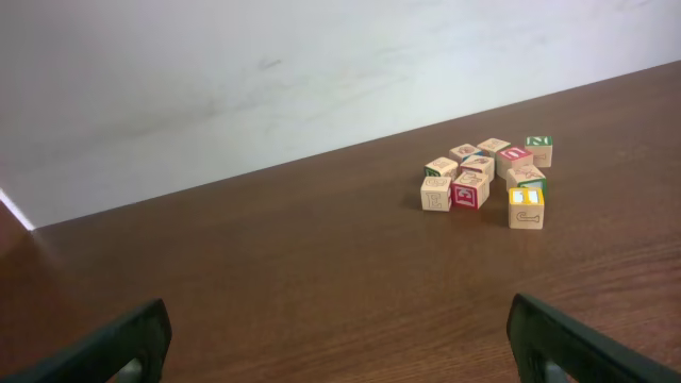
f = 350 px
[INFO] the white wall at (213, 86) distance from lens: 21.7 inches.
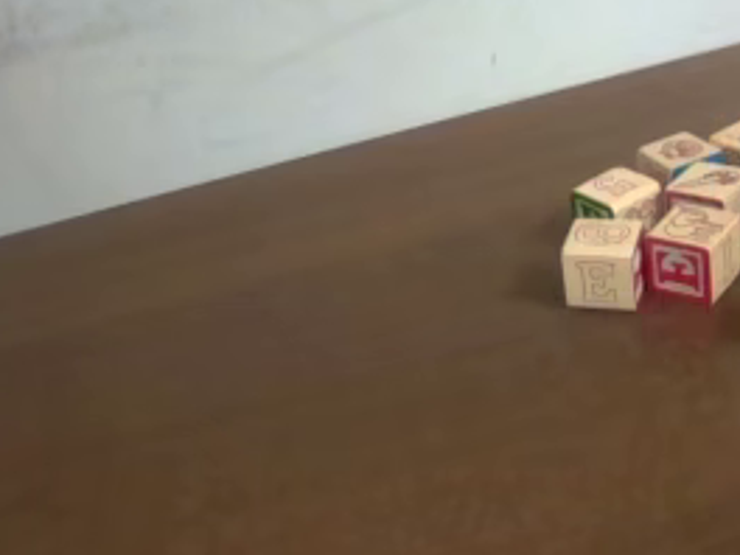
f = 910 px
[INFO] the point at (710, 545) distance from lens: 11.5 inches.
